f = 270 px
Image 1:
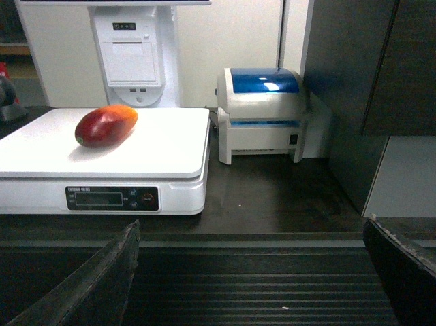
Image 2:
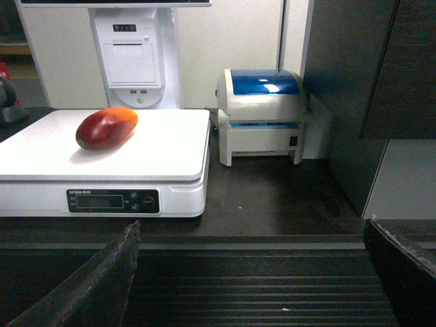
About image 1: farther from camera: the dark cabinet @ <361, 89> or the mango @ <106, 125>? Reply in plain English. The mango is the more distant one.
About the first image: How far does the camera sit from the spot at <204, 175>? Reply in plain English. About 43.5cm from the camera.
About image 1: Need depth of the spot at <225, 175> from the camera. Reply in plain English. Around 53.1cm.
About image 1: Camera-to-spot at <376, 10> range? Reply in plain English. The camera is 26.4cm from the spot at <376, 10>.
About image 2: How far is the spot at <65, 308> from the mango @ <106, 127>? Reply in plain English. Somewhere around 37.7cm.
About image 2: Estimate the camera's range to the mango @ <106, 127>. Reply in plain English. Close to 40.3cm.
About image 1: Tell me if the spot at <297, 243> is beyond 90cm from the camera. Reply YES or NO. NO
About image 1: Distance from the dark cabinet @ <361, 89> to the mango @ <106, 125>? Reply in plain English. My estimate is 33.9cm.
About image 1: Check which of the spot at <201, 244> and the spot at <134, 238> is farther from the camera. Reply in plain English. The spot at <201, 244> is the farther one.
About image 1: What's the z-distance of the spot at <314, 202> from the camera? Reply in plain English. The depth is 45.7cm.
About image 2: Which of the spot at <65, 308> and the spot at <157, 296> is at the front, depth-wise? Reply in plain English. The spot at <65, 308> is the nearer one.
